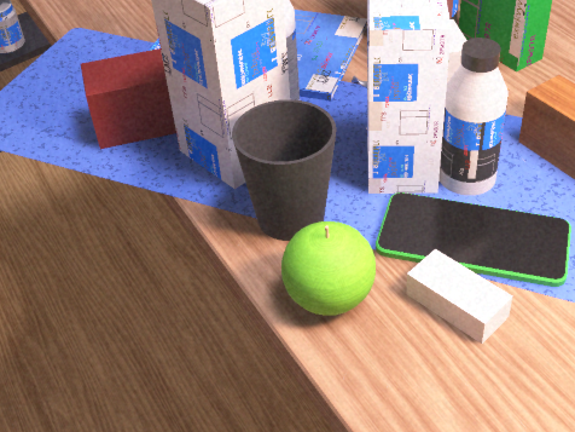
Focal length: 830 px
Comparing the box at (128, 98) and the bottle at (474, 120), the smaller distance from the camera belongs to the bottle.
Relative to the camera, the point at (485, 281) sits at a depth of 61.7 cm.
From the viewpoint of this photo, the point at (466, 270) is 62.6 cm away.
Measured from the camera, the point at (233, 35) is 64.8 cm away.
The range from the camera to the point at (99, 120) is 77.3 cm.
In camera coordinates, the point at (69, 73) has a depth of 89.2 cm.
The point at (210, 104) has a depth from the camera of 69.3 cm.
